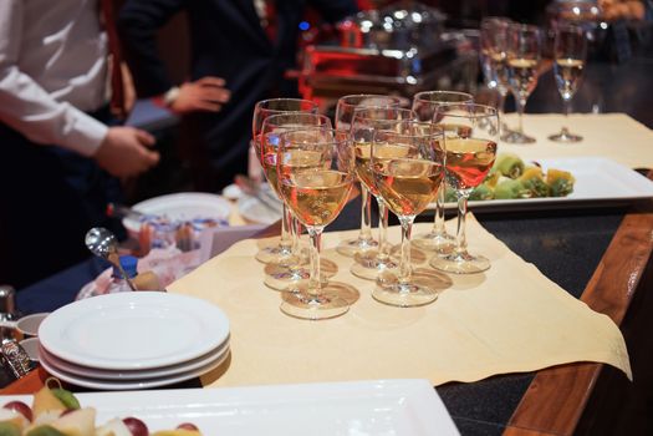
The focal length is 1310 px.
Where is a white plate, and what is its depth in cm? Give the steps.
Pixel: (127, 383)
Edge pixels: (47, 373), (224, 360)
Apparent size = sqrt((224 - 47)^2 + (373 - 360)^2) = 177 px
True size ≈ 16.1 cm
Depth = focal length * true size / apparent size = 1310 * 16.1 / 177 = 119.2 cm
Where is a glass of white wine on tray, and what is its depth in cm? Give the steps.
Pixel: (316, 211)
Edge pixels: (314, 128), (319, 318)
Apparent size = sqrt((319 - 314)^2 + (318 - 128)^2) = 190 px
True size ≈ 19.4 cm
Depth = focal length * true size / apparent size = 1310 * 19.4 / 190 = 133.8 cm
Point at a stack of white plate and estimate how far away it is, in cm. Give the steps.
Pixel: (133, 339)
Edge pixels: (41, 346), (228, 334)
Apparent size = sqrt((228 - 41)^2 + (346 - 334)^2) = 187 px
True size ≈ 17.8 cm
Depth = focal length * true size / apparent size = 1310 * 17.8 / 187 = 124.7 cm
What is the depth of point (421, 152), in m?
1.35
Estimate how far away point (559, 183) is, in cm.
175.1
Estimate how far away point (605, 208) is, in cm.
174.0
